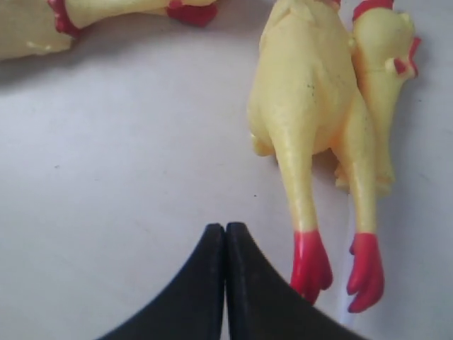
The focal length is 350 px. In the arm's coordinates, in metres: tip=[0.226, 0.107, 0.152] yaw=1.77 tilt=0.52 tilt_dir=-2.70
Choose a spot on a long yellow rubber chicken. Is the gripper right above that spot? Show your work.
Long yellow rubber chicken: at (308, 110)
Where the gripper would land: (248, 225)
Offset right in the picture ≈ 0.040 m
Offset up in the picture ≈ 0.072 m
Picture right, in the arm's axes = (cos(yaw), sin(yaw)) = (cos(1.77), sin(1.77)) = (-0.198, 0.980)
Picture up, in the arm's axes = (-sin(yaw), cos(yaw)) = (-0.980, -0.198)
Move = offset right × picture right + offset up × picture up = 0.040 × (-0.198, 0.980) + 0.072 × (-0.980, -0.198) = (-0.078, 0.025) m
Target = tip + move = (0.226, 0.107) + (-0.078, 0.025) = (0.148, 0.132) m
Distance to move = √((-0.078)² + 0.025²) = 0.082 m
Lined up (within 0.02 m)? 0.082 ≥ 0.02, so no
